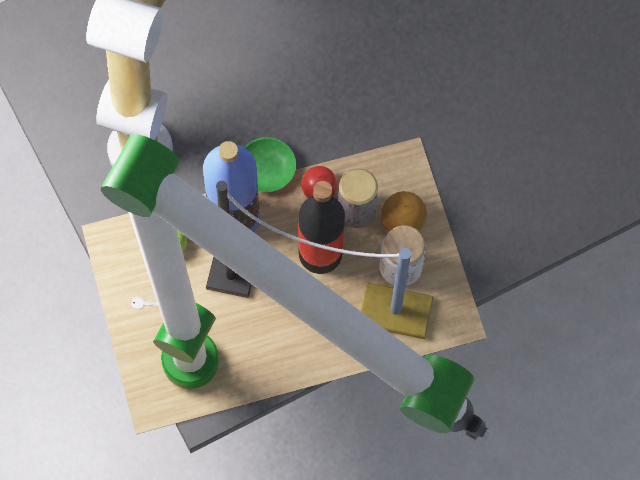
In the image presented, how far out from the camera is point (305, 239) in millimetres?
3065

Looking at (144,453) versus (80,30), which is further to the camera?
(144,453)

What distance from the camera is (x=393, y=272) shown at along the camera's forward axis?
312.7 centimetres

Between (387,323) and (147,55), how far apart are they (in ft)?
2.113

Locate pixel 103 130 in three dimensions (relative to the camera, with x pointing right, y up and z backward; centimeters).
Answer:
(-38.6, 19.5, -328.8)

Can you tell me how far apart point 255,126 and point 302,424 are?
0.816m

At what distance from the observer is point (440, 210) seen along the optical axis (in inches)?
127.57

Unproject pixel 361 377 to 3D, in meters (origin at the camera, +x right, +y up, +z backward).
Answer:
(0.088, -0.290, -3.891)

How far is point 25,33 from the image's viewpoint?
3.352m

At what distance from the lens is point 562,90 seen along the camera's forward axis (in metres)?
3.326

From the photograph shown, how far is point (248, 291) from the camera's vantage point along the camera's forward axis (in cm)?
316.9

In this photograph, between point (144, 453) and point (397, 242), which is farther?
point (144, 453)

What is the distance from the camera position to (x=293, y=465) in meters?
3.824

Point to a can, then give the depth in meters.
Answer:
(358, 197), 3.116 meters

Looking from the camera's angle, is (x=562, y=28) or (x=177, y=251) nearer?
(x=177, y=251)

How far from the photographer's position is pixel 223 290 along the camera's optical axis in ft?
10.401

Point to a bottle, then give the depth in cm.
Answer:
(238, 180), 298.3 cm

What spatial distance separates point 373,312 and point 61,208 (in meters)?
1.094

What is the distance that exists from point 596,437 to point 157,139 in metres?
1.223
